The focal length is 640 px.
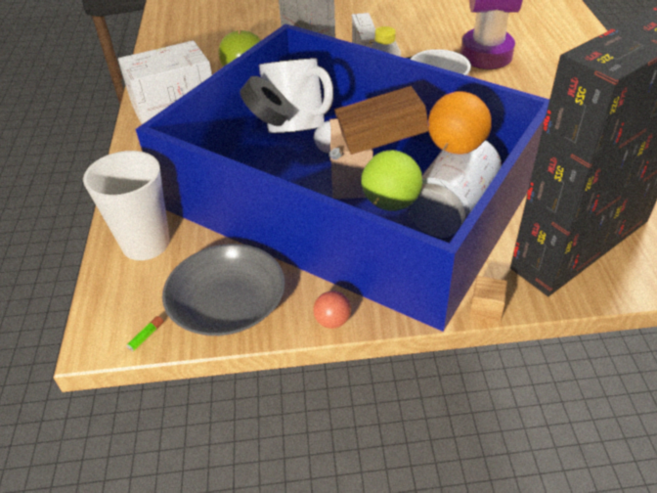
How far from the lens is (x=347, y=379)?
1566 mm

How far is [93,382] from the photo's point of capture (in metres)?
0.676

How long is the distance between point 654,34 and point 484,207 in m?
0.219

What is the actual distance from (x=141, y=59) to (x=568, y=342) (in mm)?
1221

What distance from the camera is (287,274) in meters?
0.746

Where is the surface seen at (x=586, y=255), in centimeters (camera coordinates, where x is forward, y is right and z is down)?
(70.5, 29.0, 1.0)

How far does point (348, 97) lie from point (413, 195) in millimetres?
287

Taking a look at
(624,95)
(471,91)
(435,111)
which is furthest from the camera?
(471,91)

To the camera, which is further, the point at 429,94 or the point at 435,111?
the point at 429,94

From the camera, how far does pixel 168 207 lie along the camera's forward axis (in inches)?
32.45

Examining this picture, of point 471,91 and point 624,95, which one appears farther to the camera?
point 471,91

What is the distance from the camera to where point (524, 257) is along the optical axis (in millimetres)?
706

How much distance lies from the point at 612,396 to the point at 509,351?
0.261 metres

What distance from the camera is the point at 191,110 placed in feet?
2.645

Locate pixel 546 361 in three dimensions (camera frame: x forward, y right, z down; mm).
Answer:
(1573, 544, 288)

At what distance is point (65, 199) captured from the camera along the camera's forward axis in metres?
2.084

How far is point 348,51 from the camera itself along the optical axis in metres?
0.882

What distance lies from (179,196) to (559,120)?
45.1cm

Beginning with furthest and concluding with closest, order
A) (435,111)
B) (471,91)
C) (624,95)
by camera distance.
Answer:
(471,91)
(435,111)
(624,95)

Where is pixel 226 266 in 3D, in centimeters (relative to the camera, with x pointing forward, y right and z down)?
(74.4, -11.6, 2.3)

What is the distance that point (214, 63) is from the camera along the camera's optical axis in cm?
109.0

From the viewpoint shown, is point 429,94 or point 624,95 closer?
point 624,95

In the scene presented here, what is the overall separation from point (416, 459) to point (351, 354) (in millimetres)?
827
